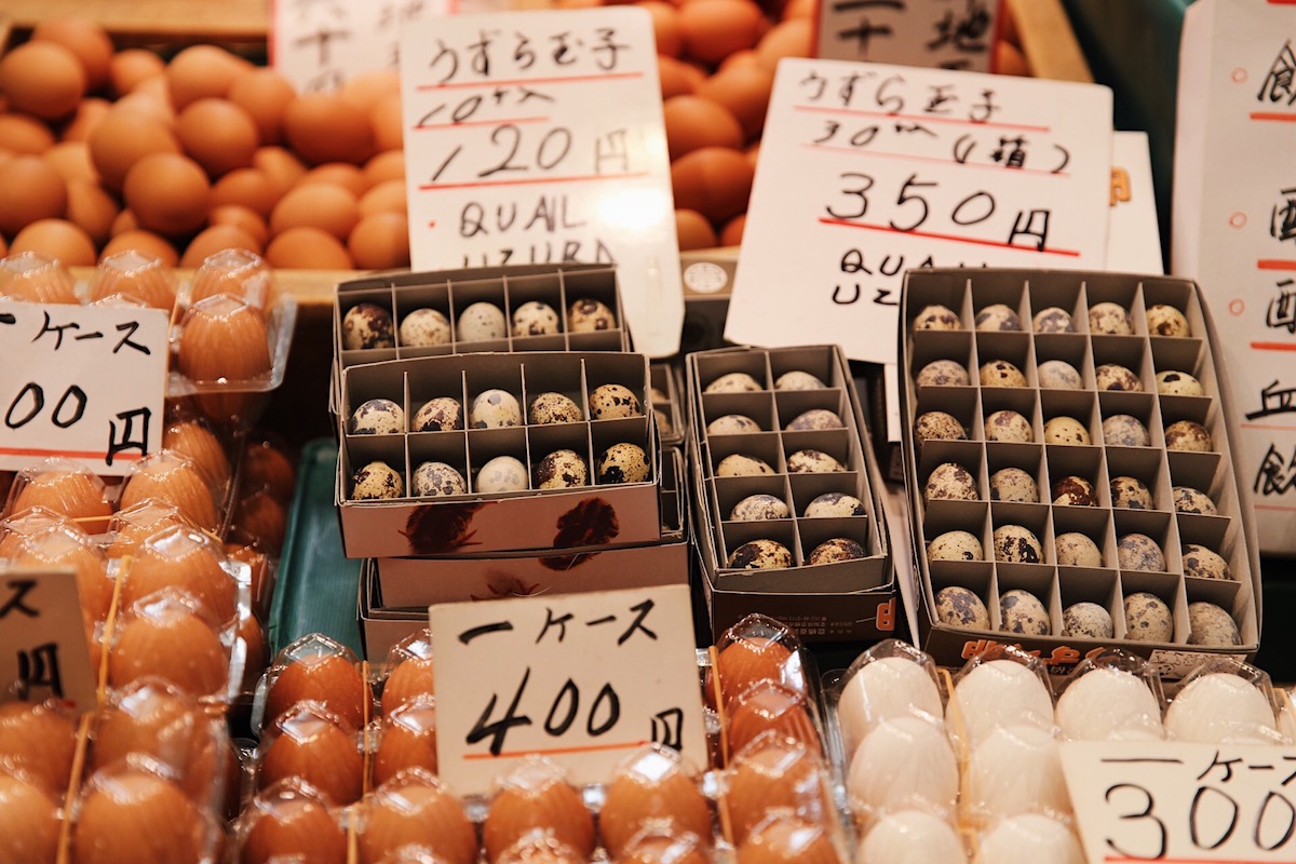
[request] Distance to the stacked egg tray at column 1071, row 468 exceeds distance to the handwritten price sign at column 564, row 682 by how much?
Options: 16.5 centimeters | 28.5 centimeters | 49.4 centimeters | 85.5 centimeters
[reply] 16.5 centimeters
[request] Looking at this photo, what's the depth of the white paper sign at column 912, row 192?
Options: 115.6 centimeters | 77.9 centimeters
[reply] 115.6 centimeters
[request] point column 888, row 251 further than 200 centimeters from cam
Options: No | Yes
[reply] No
